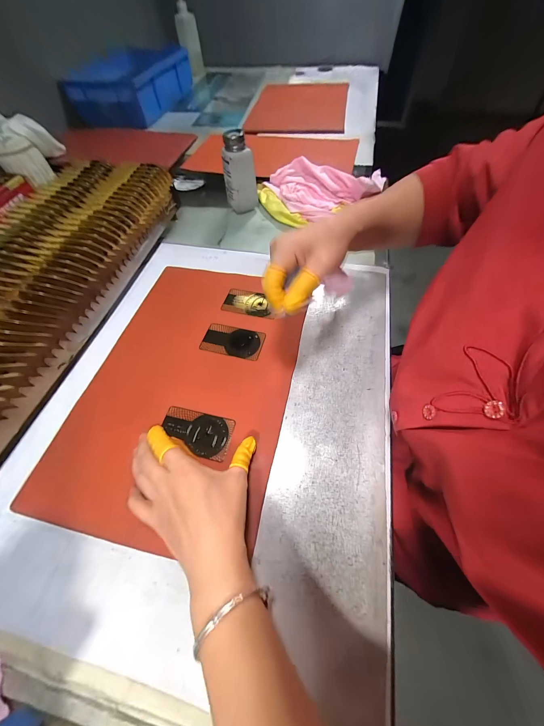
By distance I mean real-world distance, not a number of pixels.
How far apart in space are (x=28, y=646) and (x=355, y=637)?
0.276m

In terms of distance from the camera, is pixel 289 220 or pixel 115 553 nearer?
pixel 115 553

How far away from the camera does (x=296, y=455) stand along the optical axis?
0.940 feet

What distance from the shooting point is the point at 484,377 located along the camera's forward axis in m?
0.182

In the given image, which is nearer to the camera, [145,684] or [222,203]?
[145,684]

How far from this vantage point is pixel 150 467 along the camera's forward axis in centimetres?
24.0

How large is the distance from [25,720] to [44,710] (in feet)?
0.039

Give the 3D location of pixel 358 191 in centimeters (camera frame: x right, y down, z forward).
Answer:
(17.9, -35.4, 52.5)

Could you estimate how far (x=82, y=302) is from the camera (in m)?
0.351

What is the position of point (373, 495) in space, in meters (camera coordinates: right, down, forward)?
(0.104, 0.135, 0.261)

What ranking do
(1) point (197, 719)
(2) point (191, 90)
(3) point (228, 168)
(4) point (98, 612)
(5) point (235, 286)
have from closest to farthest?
(1) point (197, 719), (4) point (98, 612), (5) point (235, 286), (3) point (228, 168), (2) point (191, 90)

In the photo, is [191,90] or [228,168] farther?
[191,90]

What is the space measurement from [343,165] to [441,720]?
1540 millimetres

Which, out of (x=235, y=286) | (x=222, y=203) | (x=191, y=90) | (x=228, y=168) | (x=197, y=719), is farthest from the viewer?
(x=191, y=90)

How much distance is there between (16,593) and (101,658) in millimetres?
103

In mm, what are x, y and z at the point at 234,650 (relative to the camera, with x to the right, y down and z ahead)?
(-24, 186, 165)

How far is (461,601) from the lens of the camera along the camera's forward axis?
0.300 metres

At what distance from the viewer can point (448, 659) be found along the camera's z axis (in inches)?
30.62

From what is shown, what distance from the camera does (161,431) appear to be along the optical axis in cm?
26.3

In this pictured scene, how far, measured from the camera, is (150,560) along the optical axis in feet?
0.797

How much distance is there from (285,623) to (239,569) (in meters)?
0.084

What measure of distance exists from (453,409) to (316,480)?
0.492 feet

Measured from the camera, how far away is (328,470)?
0.277 meters
